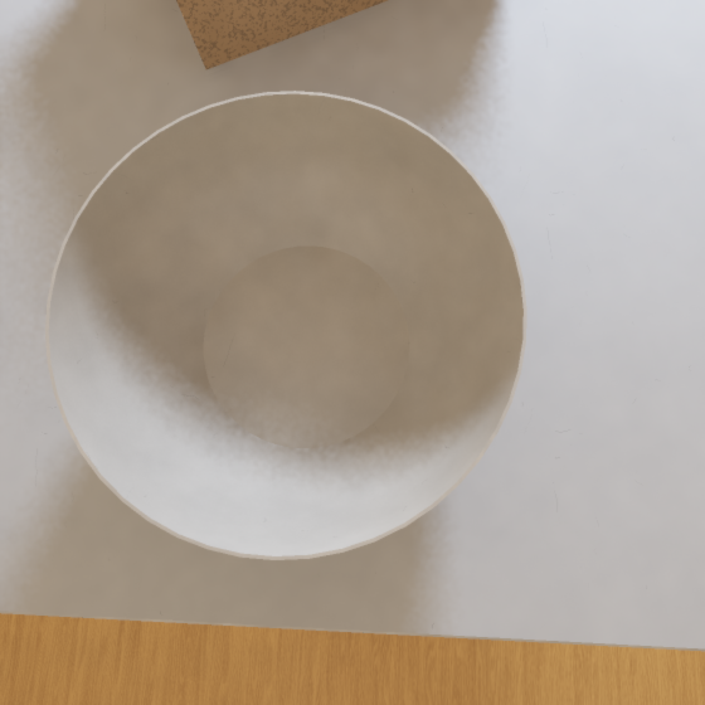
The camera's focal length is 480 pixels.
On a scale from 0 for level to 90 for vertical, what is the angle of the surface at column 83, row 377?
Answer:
83°
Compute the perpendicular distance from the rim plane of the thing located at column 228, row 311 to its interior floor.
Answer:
89 millimeters
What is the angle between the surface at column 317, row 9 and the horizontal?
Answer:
90°
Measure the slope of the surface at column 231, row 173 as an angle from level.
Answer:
68°
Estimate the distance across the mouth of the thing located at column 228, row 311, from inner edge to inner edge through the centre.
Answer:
209 millimeters
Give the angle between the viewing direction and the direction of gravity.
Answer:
10°
